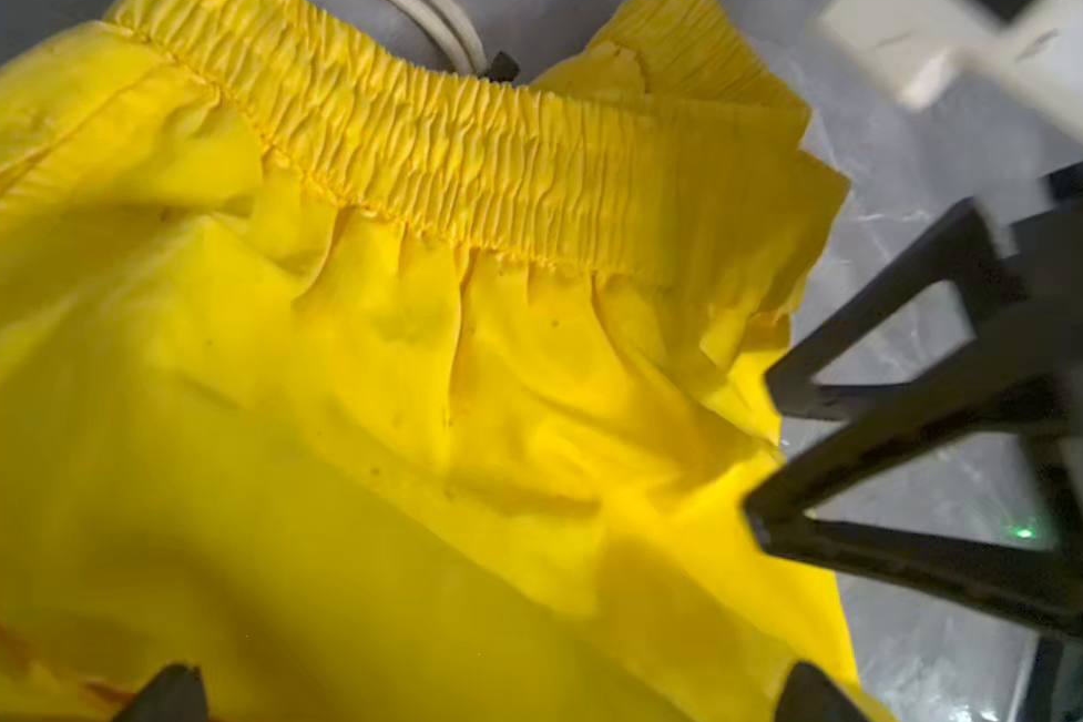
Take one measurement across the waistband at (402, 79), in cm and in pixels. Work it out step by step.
True size ~ 19.3 cm
Opposite edges: (114, 26), (805, 153)
Size in pixels = sqrt((805 - 114)**2 + (153 - 26)**2) = 703 px
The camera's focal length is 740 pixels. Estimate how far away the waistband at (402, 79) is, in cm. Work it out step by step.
Depth = focal length * true size / size in pixels = 740 * 19.3 / 703 = 20.3 cm
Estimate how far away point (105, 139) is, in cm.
16.3
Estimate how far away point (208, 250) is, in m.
0.159
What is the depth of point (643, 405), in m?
0.209
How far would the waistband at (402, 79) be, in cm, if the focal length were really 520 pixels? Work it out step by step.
Depth = focal length * true size / size in pixels = 520 * 19.3 / 703 = 14.3 cm
